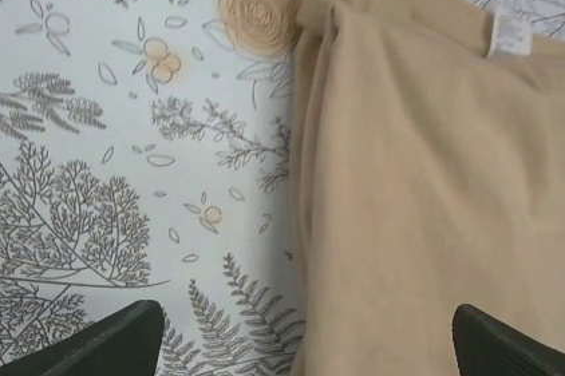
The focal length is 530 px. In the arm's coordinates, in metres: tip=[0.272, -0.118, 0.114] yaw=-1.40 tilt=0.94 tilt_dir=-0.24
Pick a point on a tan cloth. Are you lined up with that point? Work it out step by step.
Tan cloth: at (462, 177)
Where the gripper would land, going straight down: (203, 284)
Offset right in the image ≈ 0.112 m
Offset up in the image ≈ 0.050 m
Image right, in the arm's axes = (cos(yaw), sin(yaw)) = (cos(-1.40), sin(-1.40)) = (0.170, -0.985)
Image up, in the arm's axes = (-sin(yaw), cos(yaw)) = (0.985, 0.170)
Move = offset right · image right + offset up · image up = 0.112 · (0.170, -0.985) + 0.050 · (0.985, 0.170) = (0.068, -0.102) m
Target = tip + move = (0.272, -0.118) + (0.068, -0.102) = (0.340, -0.220) m
Distance to move = √(0.068² + (-0.102)²) = 0.123 m
Lined up (within 0.02 m)? 0.123 ≥ 0.02, so no
